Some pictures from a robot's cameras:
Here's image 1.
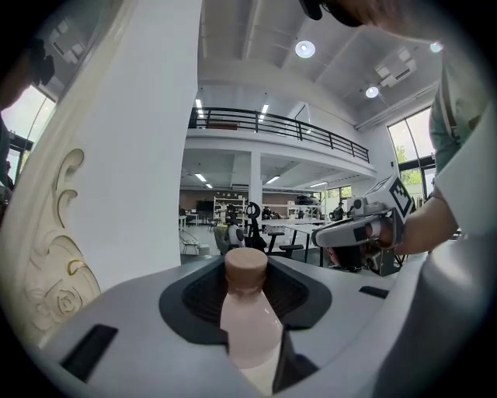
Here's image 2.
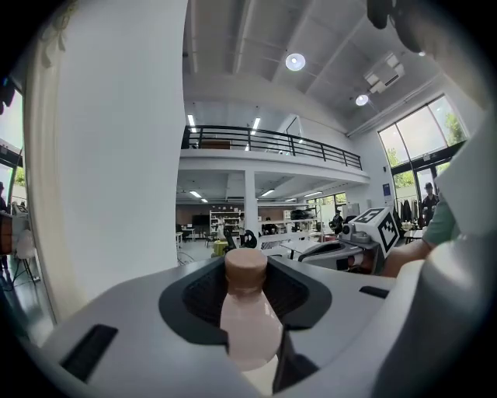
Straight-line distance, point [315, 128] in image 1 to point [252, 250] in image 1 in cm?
346.4

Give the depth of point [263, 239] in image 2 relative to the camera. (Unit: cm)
257.6

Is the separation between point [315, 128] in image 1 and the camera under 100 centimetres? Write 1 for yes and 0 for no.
0

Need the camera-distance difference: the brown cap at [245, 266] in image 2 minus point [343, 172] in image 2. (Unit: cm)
-266.1

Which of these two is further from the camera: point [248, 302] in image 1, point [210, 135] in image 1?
point [210, 135] in image 1

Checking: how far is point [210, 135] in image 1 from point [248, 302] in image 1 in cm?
248.2

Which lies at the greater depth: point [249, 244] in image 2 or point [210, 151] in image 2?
point [210, 151] in image 2

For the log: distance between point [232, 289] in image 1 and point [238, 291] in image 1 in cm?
0.5

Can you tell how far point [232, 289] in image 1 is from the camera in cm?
8.9

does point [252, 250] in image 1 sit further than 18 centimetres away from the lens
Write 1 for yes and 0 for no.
0

